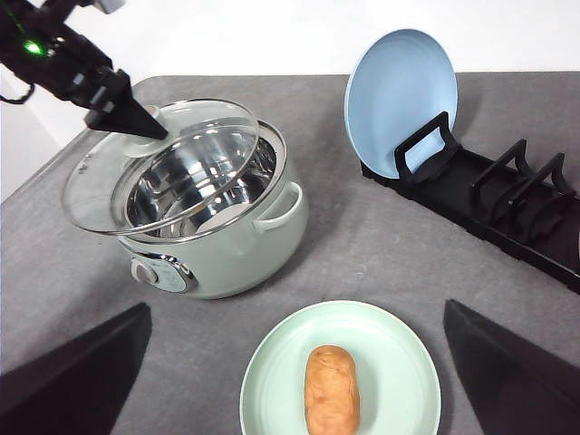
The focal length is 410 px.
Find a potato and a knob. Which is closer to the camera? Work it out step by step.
Potato: pixel (331, 390), depth ≈ 38.3 cm
Knob: pixel (143, 274), depth ≈ 49.4 cm
Compare the depths: 38.3 < 49.4
Closer to the camera: potato
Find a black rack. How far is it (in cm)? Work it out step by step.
Pixel: (494, 198)
Edge pixels: (468, 231), (517, 141)
Apparent size = sqrt((517 - 468)^2 + (231 - 141)^2) = 102 px
Real size ≈ 12.5 cm
Depth = focal length * real size / apparent size = 410 * 12.5 / 102 = 50.2 cm
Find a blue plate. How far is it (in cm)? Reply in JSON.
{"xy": [401, 85], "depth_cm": 59.2}
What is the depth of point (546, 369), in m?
0.077
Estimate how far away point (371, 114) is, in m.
0.576
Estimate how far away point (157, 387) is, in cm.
48.8
